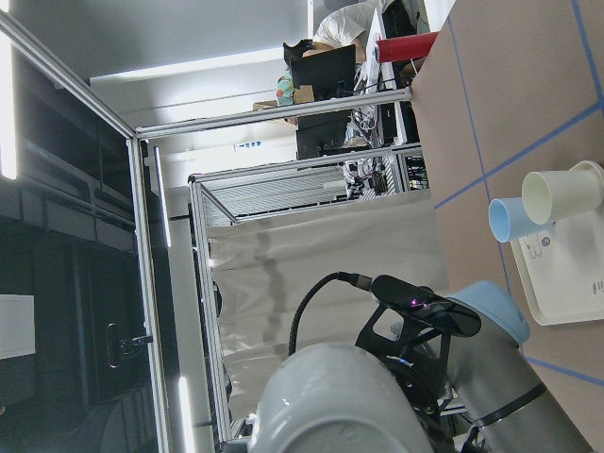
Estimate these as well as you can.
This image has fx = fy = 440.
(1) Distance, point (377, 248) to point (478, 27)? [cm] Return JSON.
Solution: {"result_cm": 116.4}
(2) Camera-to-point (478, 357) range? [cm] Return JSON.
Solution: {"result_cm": 40.1}
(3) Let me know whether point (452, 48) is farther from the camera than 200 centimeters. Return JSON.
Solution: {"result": false}
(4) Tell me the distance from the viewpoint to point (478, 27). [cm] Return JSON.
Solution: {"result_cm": 89.5}
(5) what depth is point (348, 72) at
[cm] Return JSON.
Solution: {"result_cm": 221.0}
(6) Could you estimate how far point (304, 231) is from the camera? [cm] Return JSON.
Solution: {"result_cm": 195.3}
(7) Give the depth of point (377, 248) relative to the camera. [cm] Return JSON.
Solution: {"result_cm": 194.1}
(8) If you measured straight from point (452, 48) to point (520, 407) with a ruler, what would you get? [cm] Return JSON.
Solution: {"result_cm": 90.1}
